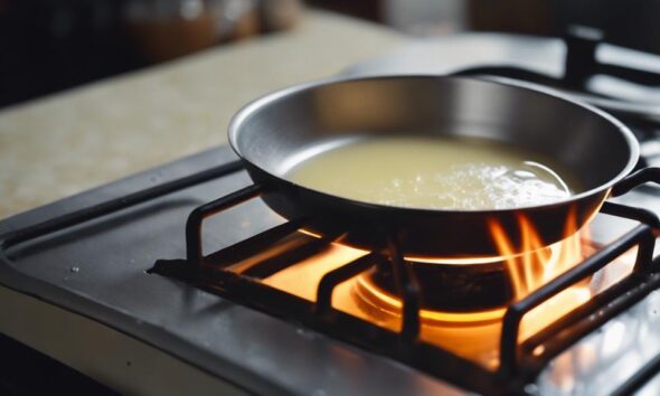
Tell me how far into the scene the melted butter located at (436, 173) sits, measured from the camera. 84 centimeters
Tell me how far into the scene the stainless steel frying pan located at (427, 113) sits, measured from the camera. 91 centimeters
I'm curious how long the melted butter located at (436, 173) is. 18 centimeters
